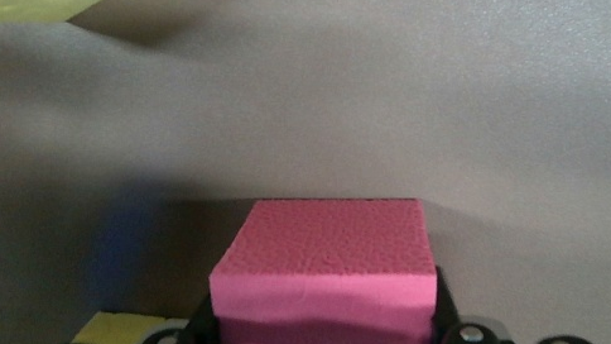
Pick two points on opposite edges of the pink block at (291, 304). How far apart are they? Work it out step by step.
Real size ≈ 5.7 cm
Opposite edges: (213, 304), (434, 304)
Apparent size = 434 − 213 = 221 px
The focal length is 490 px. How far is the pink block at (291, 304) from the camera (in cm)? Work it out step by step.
Depth = focal length × real size / apparent size = 490 × 5.7 / 221 = 12.6 cm
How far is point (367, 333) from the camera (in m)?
0.12
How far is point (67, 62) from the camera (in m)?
0.17
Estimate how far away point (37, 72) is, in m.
0.17
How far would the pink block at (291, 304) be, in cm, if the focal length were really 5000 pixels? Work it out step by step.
Depth = focal length × real size / apparent size = 5000 × 5.7 / 221 = 129.0 cm
